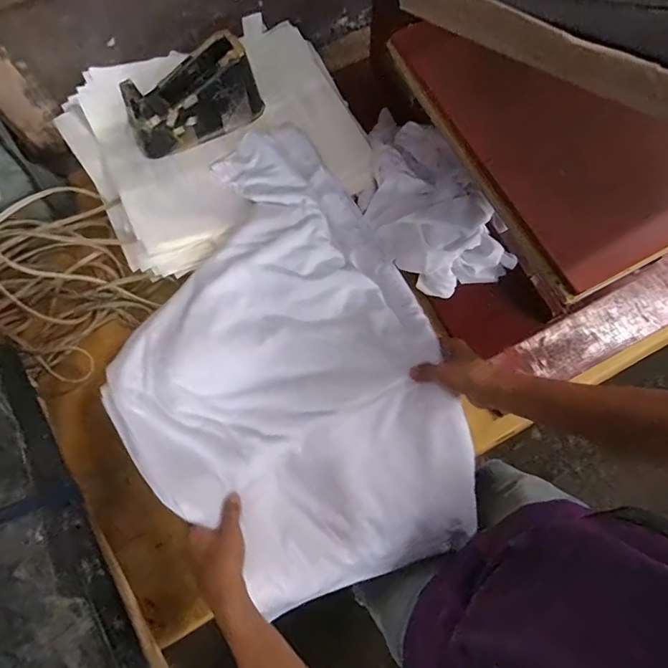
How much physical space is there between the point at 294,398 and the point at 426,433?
0.18 meters

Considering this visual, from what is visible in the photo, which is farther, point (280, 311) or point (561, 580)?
point (280, 311)

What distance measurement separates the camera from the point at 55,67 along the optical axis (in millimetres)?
687

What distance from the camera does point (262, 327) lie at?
0.63 m

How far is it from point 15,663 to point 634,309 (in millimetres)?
881

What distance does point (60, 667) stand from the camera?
0.43m

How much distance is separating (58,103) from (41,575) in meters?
0.70

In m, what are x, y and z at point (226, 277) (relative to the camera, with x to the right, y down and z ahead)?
(-0.149, -0.078, 0.620)

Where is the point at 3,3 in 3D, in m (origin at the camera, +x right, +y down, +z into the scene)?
(-0.432, -0.432, 0.587)

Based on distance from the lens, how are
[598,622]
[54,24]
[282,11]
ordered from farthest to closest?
1. [282,11]
2. [54,24]
3. [598,622]

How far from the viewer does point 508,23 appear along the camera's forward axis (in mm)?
374

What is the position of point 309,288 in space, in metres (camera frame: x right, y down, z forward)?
(-0.035, -0.064, 0.632)

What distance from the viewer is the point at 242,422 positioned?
0.61 meters

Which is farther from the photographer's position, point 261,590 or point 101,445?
point 101,445

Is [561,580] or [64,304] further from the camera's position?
[64,304]

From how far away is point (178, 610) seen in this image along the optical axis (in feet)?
2.02

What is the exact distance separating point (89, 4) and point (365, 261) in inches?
20.92

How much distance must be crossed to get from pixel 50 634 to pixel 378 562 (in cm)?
37.4

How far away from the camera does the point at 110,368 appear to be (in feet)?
2.01

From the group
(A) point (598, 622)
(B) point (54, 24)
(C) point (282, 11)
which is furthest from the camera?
(C) point (282, 11)

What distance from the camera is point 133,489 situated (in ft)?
2.17

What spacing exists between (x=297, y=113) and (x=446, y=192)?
288 mm

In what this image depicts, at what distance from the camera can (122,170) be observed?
683 mm
